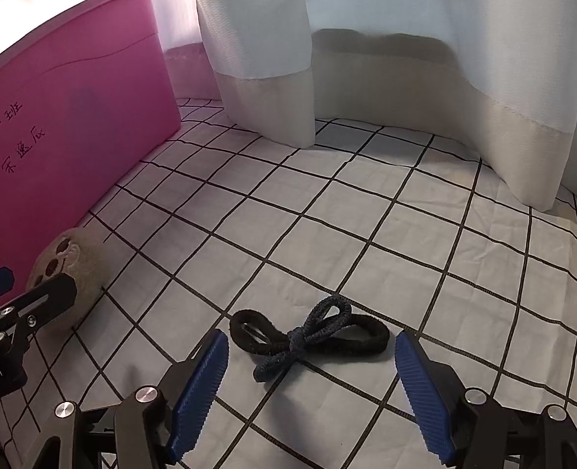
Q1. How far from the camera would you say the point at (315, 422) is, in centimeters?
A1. 11.3 cm.

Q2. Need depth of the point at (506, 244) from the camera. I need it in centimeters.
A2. 15.1 cm.

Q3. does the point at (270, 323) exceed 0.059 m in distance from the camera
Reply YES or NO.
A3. YES.

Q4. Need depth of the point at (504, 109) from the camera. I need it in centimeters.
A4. 14.3 cm.

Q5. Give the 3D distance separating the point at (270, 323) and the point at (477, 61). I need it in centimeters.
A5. 20.8 cm.

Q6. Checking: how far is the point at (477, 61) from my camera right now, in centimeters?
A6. 14.7 cm.

